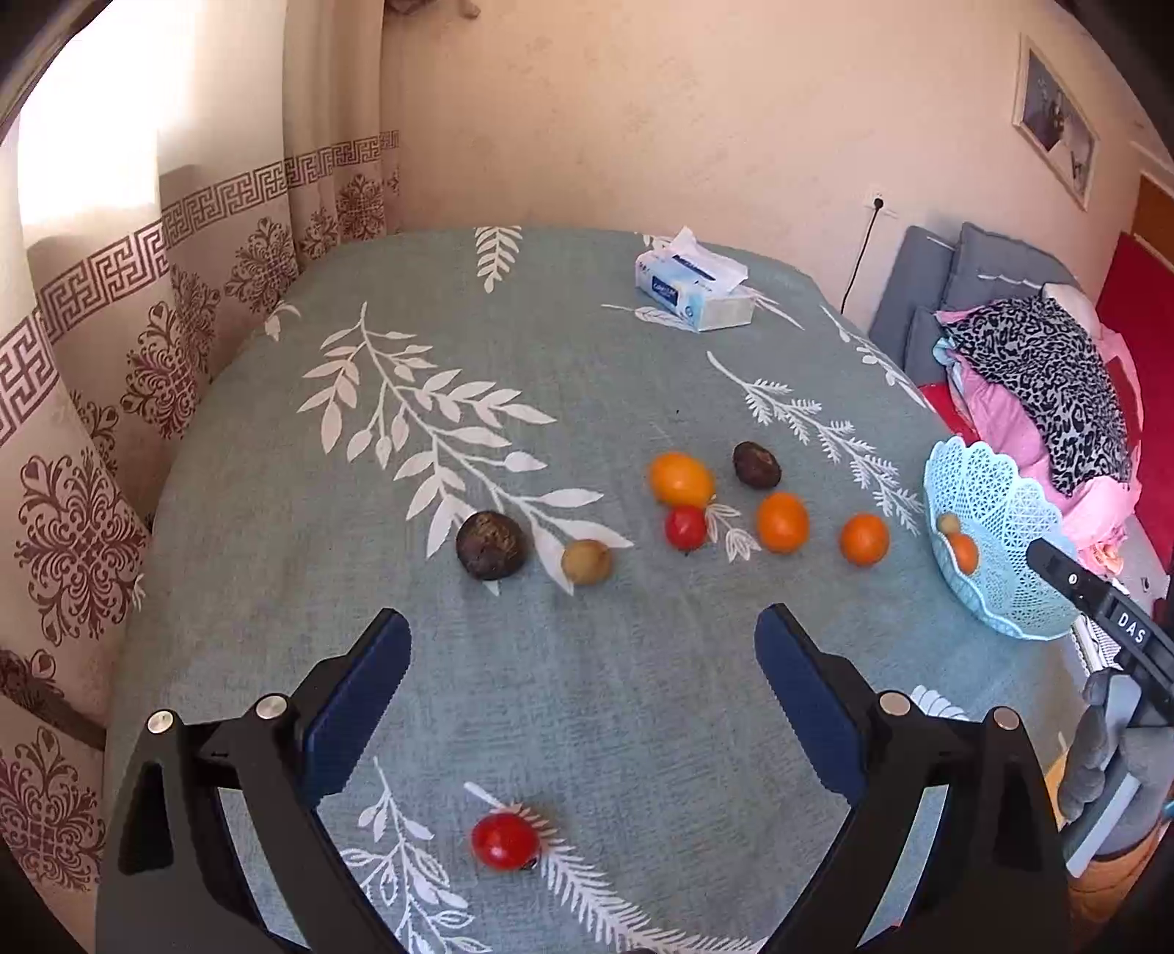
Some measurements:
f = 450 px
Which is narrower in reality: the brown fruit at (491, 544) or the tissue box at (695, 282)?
The brown fruit.
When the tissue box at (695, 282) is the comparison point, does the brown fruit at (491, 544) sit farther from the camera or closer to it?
Closer.
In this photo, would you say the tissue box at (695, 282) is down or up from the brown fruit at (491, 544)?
Up.
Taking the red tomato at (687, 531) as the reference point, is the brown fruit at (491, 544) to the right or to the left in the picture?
Left.
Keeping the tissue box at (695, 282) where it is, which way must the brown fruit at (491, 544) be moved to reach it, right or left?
Right.
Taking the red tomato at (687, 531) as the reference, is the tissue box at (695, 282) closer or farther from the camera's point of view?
Farther.
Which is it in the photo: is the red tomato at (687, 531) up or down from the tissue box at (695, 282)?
Down.
